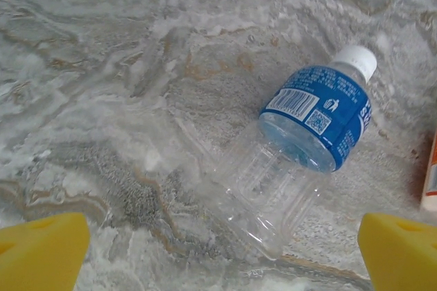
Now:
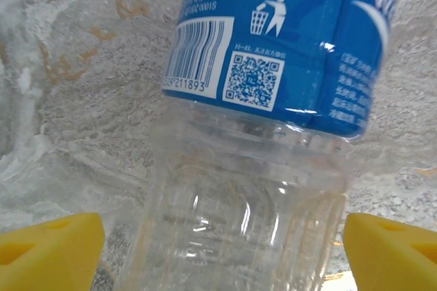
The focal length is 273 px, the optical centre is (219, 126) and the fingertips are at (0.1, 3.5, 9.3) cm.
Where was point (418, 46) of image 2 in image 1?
[366, 155]
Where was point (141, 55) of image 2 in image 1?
[238, 88]
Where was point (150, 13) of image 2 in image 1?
[252, 71]
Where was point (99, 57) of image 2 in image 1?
[216, 76]
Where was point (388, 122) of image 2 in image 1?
[340, 185]
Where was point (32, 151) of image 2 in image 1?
[153, 103]
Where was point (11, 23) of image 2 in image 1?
[180, 34]
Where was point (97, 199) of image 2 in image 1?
[175, 148]
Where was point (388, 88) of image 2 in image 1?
[347, 168]
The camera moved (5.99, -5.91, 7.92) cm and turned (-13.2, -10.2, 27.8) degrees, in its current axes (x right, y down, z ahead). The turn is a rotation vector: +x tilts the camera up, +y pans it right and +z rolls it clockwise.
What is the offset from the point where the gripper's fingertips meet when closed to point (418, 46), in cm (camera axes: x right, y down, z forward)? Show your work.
Match in image 1: (366, 155)
Lens distortion: small
Without the rotation = (366, 155) rotated by (13.2, 10.2, -27.8) degrees = (421, -3)
Shift in y = -3 - 46 = -49 px
Pixels from centre = -3 - 126 = -129 px
Depth = (focal length * move down - pixels from centre * move ahead) / shift = (273 * (-5.91) - (-129) * 7.92) / (-49) = (-1613.43 - (-1021.68)) / (-49) = -591.75 / (-49) = 12.1 cm
Right of the camera ≈ 9.0 cm
Down from the camera ≈ -3.6 cm
From the fingertips = (right, down, depth) - fingertips = (9.0, -3.6, 12.1) - (0.1, 3.5, 9.3) = (8.9, -7.1, 2.8) cm
Between the fingers? no
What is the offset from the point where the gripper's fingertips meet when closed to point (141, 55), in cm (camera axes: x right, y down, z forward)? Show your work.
Match in image 1: (238, 88)
Lens distortion: small
Without the rotation = (238, 88) rotated by (13.2, 10.2, -27.8) degrees = (251, 4)
Shift in x = 251 - 141 = 110 px
Pixels from centre = 251 - 219 = 32 px
Depth = (focal length * move right - pixels from centre * move ahead) / shift = (273 * 5.99 - 32 * 7.92) / 110 = (1635.27 - 253.44) / 110 = 1381.83 / 110 = 12.6 cm
Right of the camera = (x - centre x) * depth / focal length = (141 - 219) * 12.6 / 273 = -3.6 cm
Down from the camera = (y - centre y) * depth / focal length = (55 - 126) * 12.6 / 273 = -3.3 cm
From the fingertips = (right, down, depth) - fingertips = (-3.6, -3.3, 12.6) - (0.1, 3.5, 9.3) = (-3.7, -6.8, 3.3) cm
Between the fingers? no
